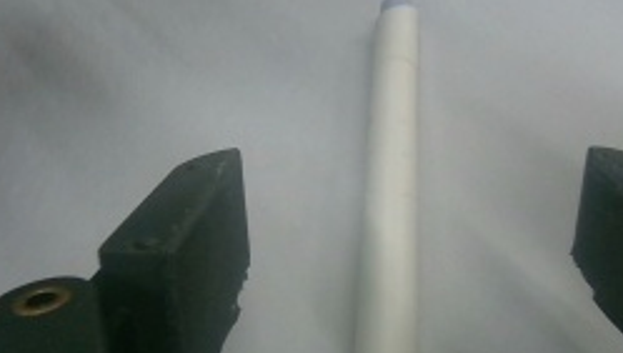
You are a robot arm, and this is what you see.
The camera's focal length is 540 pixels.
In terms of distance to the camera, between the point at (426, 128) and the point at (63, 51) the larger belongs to the point at (63, 51).
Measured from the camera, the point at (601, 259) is 0.087 meters away.
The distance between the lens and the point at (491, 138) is 0.139 meters.
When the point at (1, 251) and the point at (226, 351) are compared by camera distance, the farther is the point at (1, 251).
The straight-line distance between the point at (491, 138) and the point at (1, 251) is 0.126 meters.
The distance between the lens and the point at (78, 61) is 0.179 meters.
